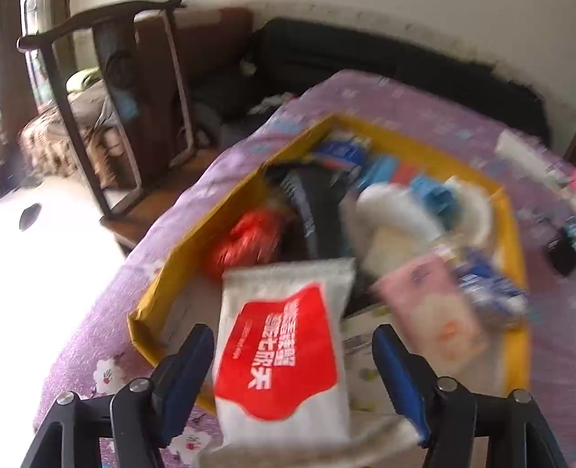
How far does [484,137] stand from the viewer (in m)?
0.488

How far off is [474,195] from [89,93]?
1983mm

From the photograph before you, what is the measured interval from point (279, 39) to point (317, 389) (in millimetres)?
1731

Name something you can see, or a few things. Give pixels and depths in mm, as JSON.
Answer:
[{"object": "yellow box", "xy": [517, 241], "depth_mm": 199}]

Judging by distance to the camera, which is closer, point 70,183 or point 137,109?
point 137,109

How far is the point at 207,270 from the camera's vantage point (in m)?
0.175

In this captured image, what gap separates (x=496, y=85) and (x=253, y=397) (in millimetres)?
1806

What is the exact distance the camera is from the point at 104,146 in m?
1.223

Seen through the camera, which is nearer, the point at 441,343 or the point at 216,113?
the point at 441,343

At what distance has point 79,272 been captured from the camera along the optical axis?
40.62 inches

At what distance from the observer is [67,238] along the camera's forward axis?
1163 mm

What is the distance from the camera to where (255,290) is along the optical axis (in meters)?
0.148

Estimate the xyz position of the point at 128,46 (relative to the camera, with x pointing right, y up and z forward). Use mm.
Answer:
(-394, 474, 489)

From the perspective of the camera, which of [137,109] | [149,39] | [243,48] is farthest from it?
[243,48]

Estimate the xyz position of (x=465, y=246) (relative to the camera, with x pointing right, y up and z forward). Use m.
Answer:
(0.130, -0.007, 0.175)

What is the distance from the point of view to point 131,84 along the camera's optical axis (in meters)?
0.543

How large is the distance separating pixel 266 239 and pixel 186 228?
8.1 cm

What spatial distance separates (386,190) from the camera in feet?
0.755
